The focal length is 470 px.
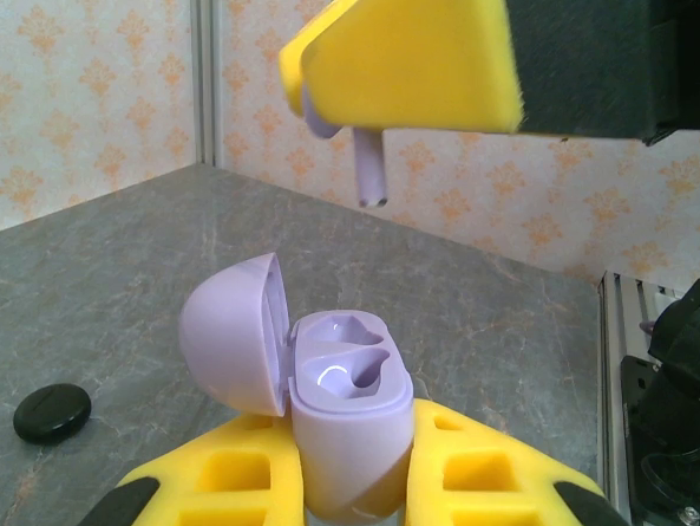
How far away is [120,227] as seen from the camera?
617 mm

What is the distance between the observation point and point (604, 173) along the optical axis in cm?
63.2

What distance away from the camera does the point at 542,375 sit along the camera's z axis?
46.8 centimetres

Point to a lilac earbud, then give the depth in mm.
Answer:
(371, 169), 97 mm

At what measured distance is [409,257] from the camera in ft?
2.120

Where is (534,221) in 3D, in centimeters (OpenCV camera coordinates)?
(27.8, -6.3, 70.0)

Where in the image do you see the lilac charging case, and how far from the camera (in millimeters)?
(345,410), 68 millimeters

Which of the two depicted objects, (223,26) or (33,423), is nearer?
(33,423)

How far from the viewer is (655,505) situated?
13.77 inches

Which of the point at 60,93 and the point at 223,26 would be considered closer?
the point at 60,93

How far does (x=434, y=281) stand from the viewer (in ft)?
1.961

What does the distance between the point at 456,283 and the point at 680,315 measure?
0.905ft

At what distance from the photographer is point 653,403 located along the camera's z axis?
1.307 ft

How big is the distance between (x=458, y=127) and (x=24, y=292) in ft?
1.757

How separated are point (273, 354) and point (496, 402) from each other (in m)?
0.401

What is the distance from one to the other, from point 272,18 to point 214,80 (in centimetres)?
15.9

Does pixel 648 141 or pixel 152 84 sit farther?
pixel 152 84

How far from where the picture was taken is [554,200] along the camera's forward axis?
0.676 metres

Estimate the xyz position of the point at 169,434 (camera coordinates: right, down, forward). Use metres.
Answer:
(-0.139, 0.131, 0.355)
